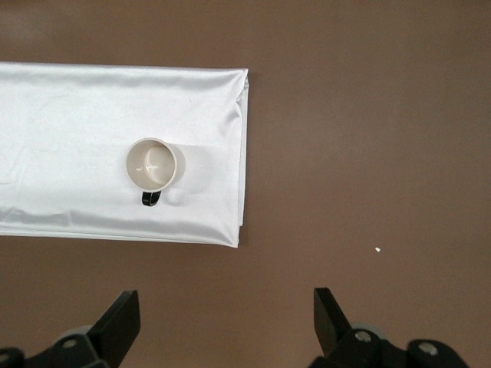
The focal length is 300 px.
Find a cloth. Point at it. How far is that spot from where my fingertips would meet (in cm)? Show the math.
Where the fingertips would meet: at (227, 293), depth ≈ 16.4 cm
Cloth: at (115, 153), depth ≈ 60.2 cm
Forward = object depth - fingertip depth = 60.2 - 16.4 = 43.8 cm
Right of the fingertips ≈ -25.7 cm
Down from the fingertips ≈ -12.4 cm
Straight-line distance = √(forward² + right² + down²) = √(43.8² + (-25.7)² + (-12.4)²) = 52.3 cm
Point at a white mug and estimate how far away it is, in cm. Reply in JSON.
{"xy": [152, 164], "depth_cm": 60.1}
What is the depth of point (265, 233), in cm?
60.8
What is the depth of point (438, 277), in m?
0.604
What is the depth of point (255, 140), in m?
0.595
